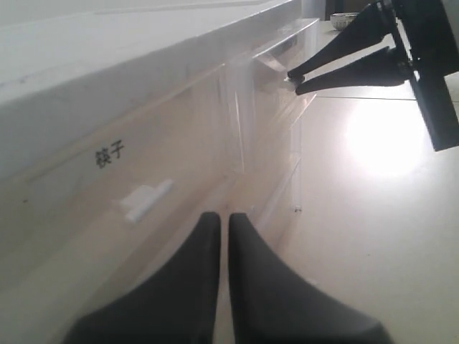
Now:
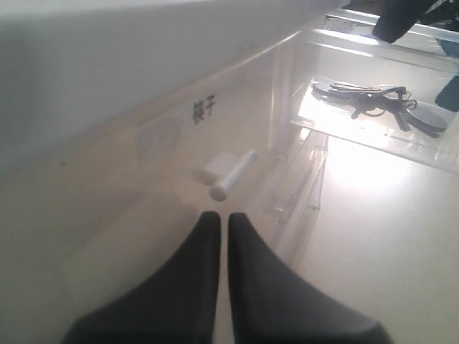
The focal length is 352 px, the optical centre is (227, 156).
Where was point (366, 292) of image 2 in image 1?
[359, 281]
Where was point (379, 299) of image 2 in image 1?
[371, 287]
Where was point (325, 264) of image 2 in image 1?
[321, 257]
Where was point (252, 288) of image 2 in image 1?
on the gripper
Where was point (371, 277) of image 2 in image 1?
[364, 267]
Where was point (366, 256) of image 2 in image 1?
[361, 247]
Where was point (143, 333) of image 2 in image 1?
on the gripper
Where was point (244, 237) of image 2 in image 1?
on the gripper
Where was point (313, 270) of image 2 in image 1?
[310, 263]
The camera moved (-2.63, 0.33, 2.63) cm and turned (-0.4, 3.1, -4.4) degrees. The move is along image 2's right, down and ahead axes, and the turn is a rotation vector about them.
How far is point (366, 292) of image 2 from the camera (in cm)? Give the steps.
In image 1: (359, 281)
Lens distortion: small
Without the rotation = (359, 281) rotated by (0.4, -3.1, 4.4) degrees = (328, 285)
Disparity in x = 328 - 366 = -38 px
Pixels from centre = 328 - 227 = 101 px
Depth = (focal length * move right - pixels from centre * move ahead) / disparity = (352 * (-2.63) - 101 * 2.63) / (-38) = (-925.76 - 265.63) / (-38) = -1191.39 / (-38) = 31.4 cm
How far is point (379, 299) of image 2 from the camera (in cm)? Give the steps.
In image 1: (371, 287)
Lens distortion: small
Without the rotation = (371, 287) rotated by (0.4, -3.1, 4.4) degrees = (339, 291)
Disparity in x = 339 - 379 = -40 px
Pixels from centre = 339 - 227 = 112 px
Depth = (focal length * move right - pixels from centre * move ahead) / disparity = (352 * (-2.63) - 112 * 2.63) / (-40) = (-925.76 - 294.56) / (-40) = -1220.32 / (-40) = 30.5 cm
